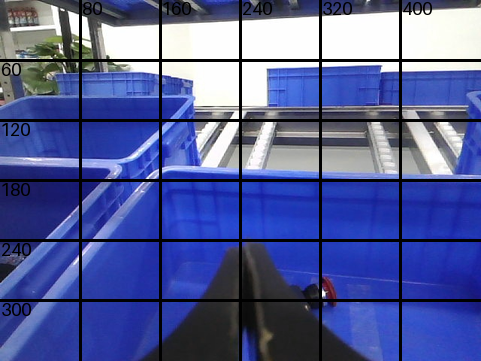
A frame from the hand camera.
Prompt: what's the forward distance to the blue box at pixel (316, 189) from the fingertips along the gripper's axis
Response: 12.1 inches

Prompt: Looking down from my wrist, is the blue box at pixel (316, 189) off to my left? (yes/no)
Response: no

